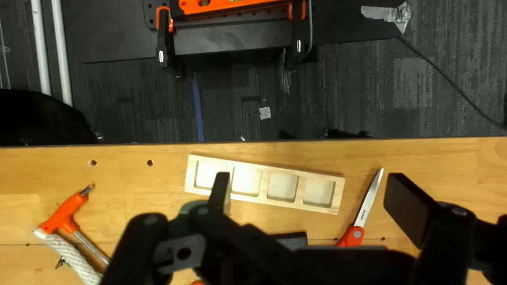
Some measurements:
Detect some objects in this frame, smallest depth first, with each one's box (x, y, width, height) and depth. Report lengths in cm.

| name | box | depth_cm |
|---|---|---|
| orange handle hex key | [40, 184, 69, 81] | 40.6 |
| wooden tray | [185, 155, 160, 60] | 40.7 |
| white braided rope | [32, 228, 69, 57] | 40.7 |
| orange scissors | [336, 168, 48, 79] | 40.9 |

